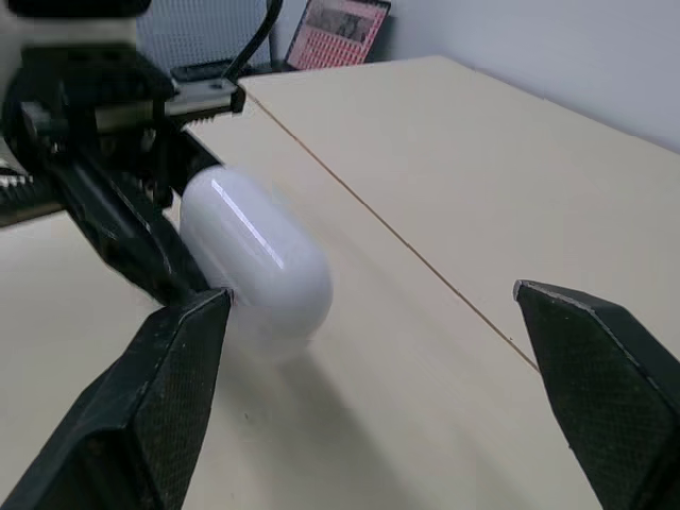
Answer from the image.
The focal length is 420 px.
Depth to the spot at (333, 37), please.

Depth: 35.8 in.

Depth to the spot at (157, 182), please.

Depth: 6.1 in.

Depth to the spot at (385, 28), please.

Depth: 34.1 in.

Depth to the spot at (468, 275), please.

Depth: 11.7 in.

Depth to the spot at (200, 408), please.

Depth: 3.1 in.

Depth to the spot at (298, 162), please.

Depth: 16.1 in.

